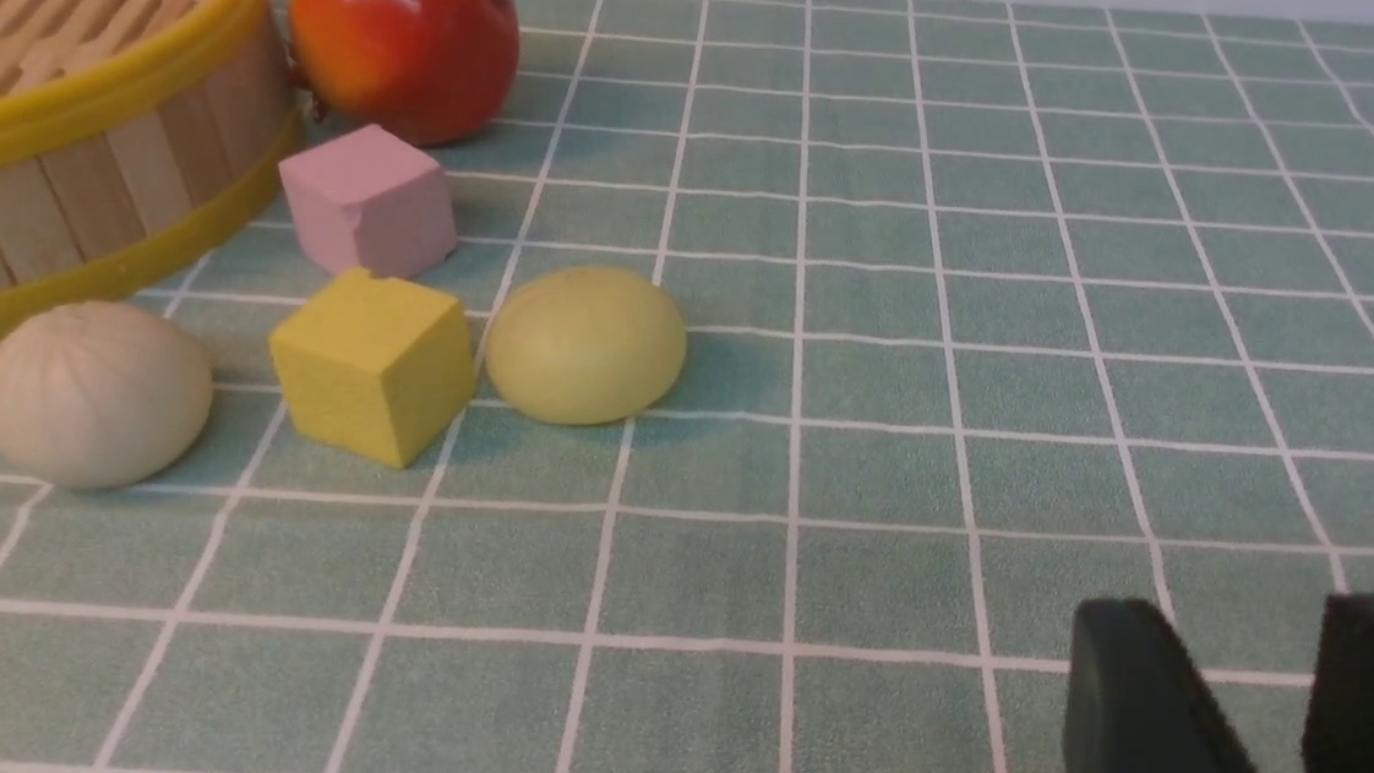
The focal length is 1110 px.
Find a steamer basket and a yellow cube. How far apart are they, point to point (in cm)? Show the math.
Steamer basket: pixel (145, 113), depth ≈ 33.2 cm
Yellow cube: pixel (374, 358), depth ≈ 28.4 cm
Offset in the image plane ≈ 11.4 cm
Depth offset = 33.2 - 28.4 = 4.8 cm
Distance = sqrt(offset in the image plane^2 + depth offset^2) = sqrt(11.4^2 + 4.8^2) = 12.4 cm
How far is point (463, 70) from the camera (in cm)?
39.3
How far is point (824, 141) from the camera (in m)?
0.46
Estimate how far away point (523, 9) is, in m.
0.53
